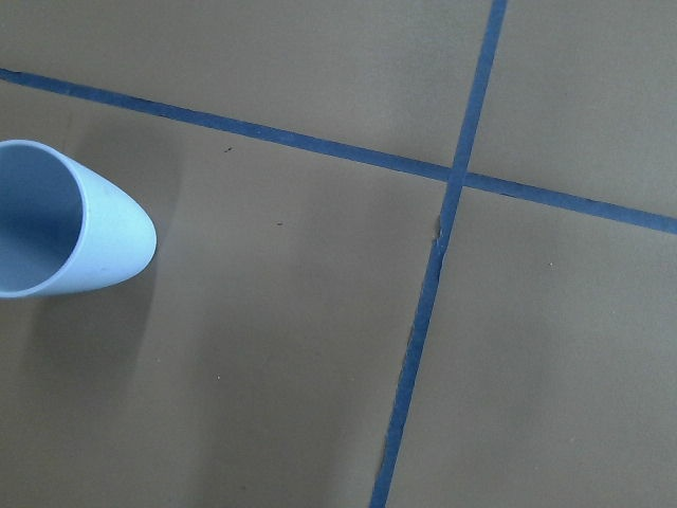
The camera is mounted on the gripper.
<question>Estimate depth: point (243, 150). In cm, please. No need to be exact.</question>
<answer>Looks like 34 cm.</answer>
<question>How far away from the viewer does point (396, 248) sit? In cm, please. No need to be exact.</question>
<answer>I'd say 33 cm.</answer>
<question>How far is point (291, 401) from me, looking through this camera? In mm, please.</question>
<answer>325 mm or so.</answer>
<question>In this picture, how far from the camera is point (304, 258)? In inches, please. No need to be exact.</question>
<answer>About 13 in from the camera.</answer>
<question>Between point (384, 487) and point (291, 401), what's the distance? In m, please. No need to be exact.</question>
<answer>I get 0.08 m.</answer>
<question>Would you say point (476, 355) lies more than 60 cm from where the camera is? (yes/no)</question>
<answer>no</answer>
